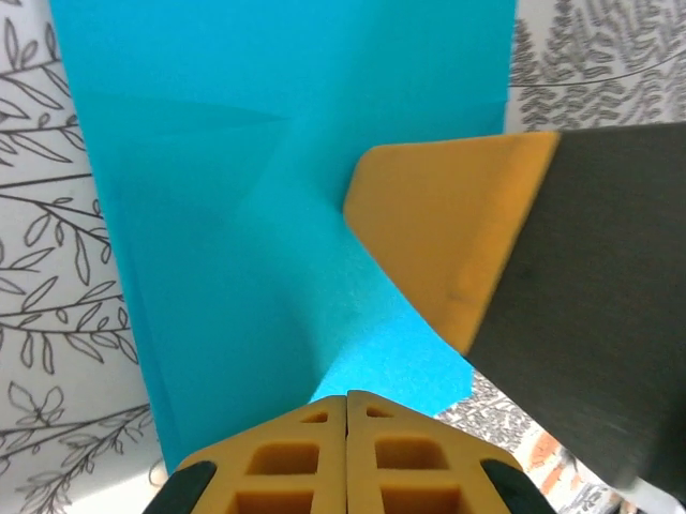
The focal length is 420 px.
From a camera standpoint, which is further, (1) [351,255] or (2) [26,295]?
(1) [351,255]

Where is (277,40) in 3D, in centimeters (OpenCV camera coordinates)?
(-1.1, -3.8, 7.3)

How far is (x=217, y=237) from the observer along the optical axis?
78 millimetres

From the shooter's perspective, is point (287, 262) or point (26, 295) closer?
point (26, 295)

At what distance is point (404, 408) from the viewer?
81mm

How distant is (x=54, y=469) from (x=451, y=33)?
118mm

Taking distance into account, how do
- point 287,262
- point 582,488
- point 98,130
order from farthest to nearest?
point 582,488 → point 287,262 → point 98,130

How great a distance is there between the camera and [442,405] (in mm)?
137

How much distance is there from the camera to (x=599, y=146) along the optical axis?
0.056 metres

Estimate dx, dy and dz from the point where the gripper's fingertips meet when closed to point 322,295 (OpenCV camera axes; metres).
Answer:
(-0.006, -0.026, 0.002)

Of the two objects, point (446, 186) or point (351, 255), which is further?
point (351, 255)

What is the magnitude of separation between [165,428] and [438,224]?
67 millimetres

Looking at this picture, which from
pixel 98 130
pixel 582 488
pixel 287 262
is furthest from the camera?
pixel 582 488

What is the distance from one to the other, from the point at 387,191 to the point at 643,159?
39 mm

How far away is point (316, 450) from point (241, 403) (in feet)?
0.093

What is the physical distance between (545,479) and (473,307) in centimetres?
21.0

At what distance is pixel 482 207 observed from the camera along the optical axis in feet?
0.205

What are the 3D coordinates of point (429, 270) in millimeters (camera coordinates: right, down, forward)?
(15, 2, 69)

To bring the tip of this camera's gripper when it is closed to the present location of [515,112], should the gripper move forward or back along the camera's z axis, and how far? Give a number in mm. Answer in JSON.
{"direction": "forward", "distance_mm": 20}

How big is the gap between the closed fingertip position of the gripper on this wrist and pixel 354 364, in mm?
16

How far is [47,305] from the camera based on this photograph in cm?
6.7

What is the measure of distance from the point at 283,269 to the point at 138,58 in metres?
0.045

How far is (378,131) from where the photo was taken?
90 millimetres

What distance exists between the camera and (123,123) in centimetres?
6.4

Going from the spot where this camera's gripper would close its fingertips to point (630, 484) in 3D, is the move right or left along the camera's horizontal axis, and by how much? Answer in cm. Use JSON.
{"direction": "right", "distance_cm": 3.9}

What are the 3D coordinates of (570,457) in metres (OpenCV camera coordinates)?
(0.128, 0.111, 0.231)

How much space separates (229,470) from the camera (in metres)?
0.062
